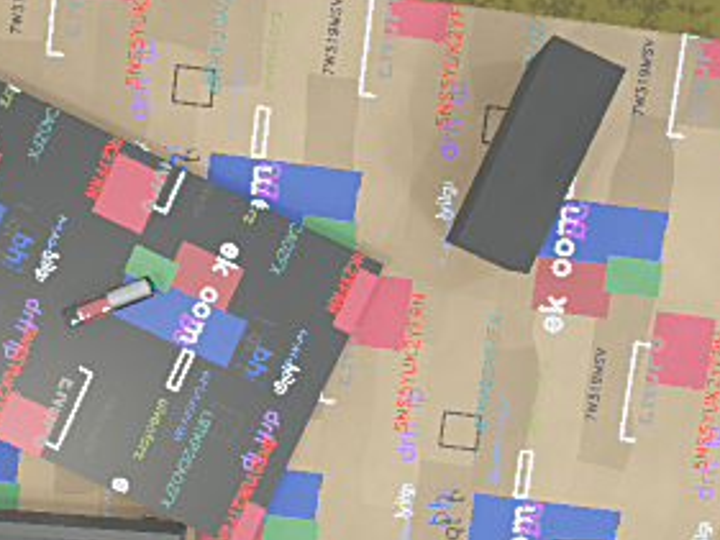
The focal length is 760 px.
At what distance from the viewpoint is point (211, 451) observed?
375 millimetres

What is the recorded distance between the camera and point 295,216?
381 mm

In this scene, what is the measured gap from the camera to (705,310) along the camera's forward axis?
38.5cm

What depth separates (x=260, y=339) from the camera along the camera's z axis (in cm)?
37.4

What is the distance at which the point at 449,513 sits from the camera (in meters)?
0.387

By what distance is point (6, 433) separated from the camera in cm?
37.4

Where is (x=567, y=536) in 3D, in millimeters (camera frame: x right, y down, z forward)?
(106, 137, 389)

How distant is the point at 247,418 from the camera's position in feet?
1.230

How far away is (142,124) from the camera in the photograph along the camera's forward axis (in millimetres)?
379

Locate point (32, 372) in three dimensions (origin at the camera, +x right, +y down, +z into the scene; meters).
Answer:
(-0.162, 0.051, 0.373)
